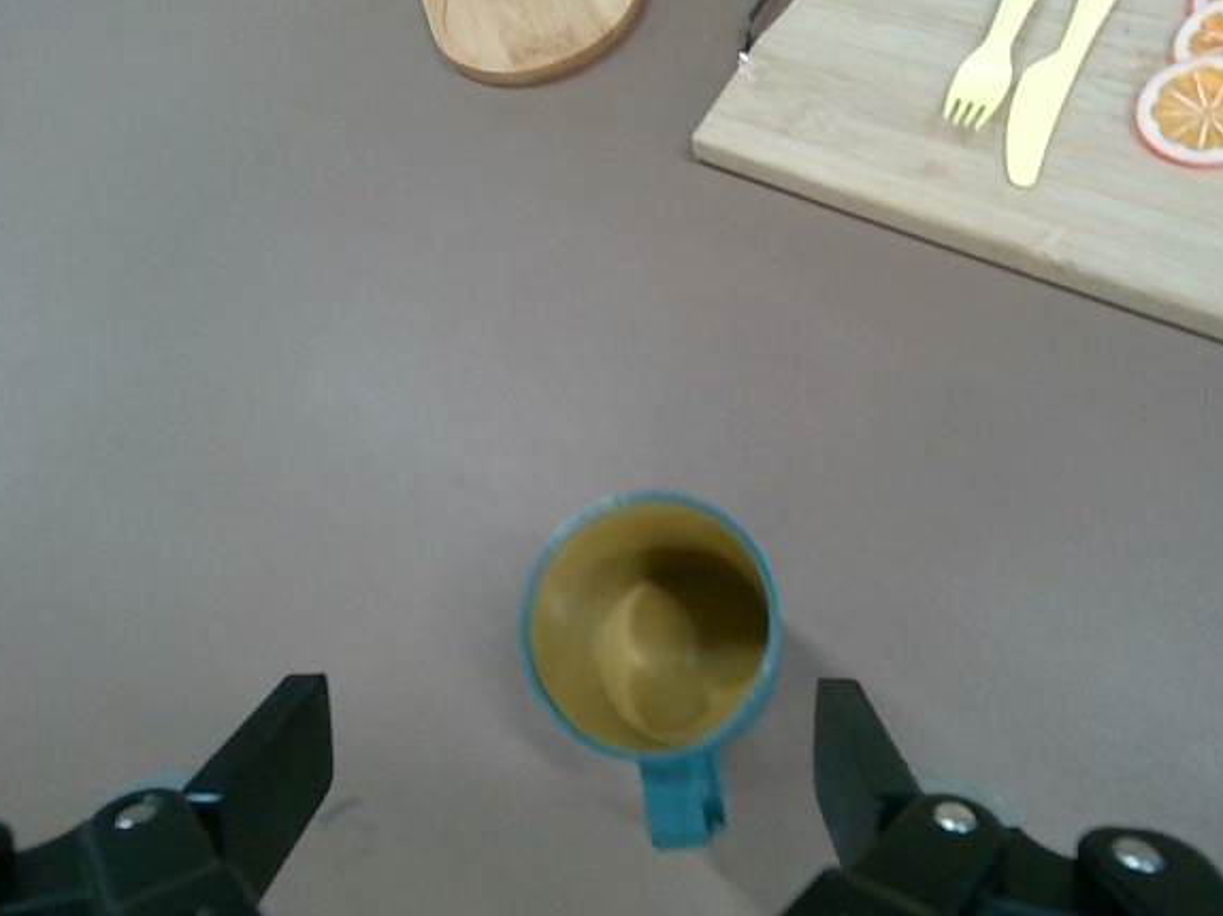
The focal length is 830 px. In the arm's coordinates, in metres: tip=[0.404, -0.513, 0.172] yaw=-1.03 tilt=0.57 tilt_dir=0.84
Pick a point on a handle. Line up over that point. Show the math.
Handle: at (682, 787)
Spot straight below the gripper: (649, 754)
Gap right in the picture: about 0.008 m
Gap up in the picture: about -0.010 m
Picture right, in the arm's axes = (cos(yaw), sin(yaw)) = (cos(-1.03), sin(-1.03)) = (0.515, -0.857)
Picture up, in the arm's axes = (-sin(yaw), cos(yaw)) = (0.857, 0.515)
Move = gap right * picture right + gap up * picture up = 0.008 * (0.515, -0.857) + (-0.010) * (0.857, 0.515) = (-0.004, -0.012) m
Goal = tip + move = (0.404, -0.513) + (-0.004, -0.012) = (0.400, -0.525) m
Distance to move = sqrt((-0.004)^2 + (-0.012)^2) = 0.013 m
Lined up to begin with (within 0.02 m)? 0.013 < 0.02, so yes
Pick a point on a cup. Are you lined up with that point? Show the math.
Cup: at (653, 633)
Spot straight below the gripper: (649, 754)
Gap right in the picture: about -0.012 m
Gap up in the picture: about 0.053 m
Picture right, in the arm's axes = (cos(yaw), sin(yaw)) = (cos(-1.03), sin(-1.03)) = (0.515, -0.857)
Picture up, in the arm's axes = (-sin(yaw), cos(yaw)) = (0.857, 0.515)
Move = gap right * picture right + gap up * picture up = -0.012 * (0.515, -0.857) + 0.053 * (0.857, 0.515) = (0.039, 0.038) m
Goal = tip + move = (0.404, -0.513) + (0.039, 0.038) = (0.443, -0.475) m
Distance to move = sqrt(0.039^2 + 0.038^2) = 0.054 m
Lined up (within 0.02 m)? 0.054 >= 0.02, so no
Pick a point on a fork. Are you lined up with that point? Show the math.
Fork: at (981, 86)
Spot straight below the gripper: (649, 754)
Gap right in the picture: about 0.165 m
Gap up in the picture: about 0.304 m
Picture right, in the arm's axes = (cos(yaw), sin(yaw)) = (cos(-1.03), sin(-1.03)) = (0.515, -0.857)
Picture up, in the arm's axes = (-sin(yaw), cos(yaw)) = (0.857, 0.515)
Move = gap right * picture right + gap up * picture up = 0.165 * (0.515, -0.857) + 0.304 * (0.857, 0.515) = (0.346, 0.015) m
Goal = tip + move = (0.404, -0.513) + (0.346, 0.015) = (0.750, -0.498) m
Distance to move = sqrt(0.346^2 + 0.015^2) = 0.346 m
Lined up (within 0.02 m)? 0.346 >= 0.02, so no
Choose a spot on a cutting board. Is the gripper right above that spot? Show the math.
Cutting board: at (827, 116)
Spot straight below the gripper: (649, 754)
Gap right in the picture: about 0.090 m
Gap up in the picture: about 0.305 m
Picture right, in the arm's axes = (cos(yaw), sin(yaw)) = (cos(-1.03), sin(-1.03)) = (0.515, -0.857)
Picture up, in the arm's axes = (-sin(yaw), cos(yaw)) = (0.857, 0.515)
Move = gap right * picture right + gap up * picture up = 0.090 * (0.515, -0.857) + 0.305 * (0.857, 0.515) = (0.308, 0.080) m
Goal = tip + move = (0.404, -0.513) + (0.308, 0.080) = (0.712, -0.433) m
Distance to move = sqrt(0.308^2 + 0.080^2) = 0.318 m
Lined up (within 0.02 m)? 0.318 >= 0.02, so no
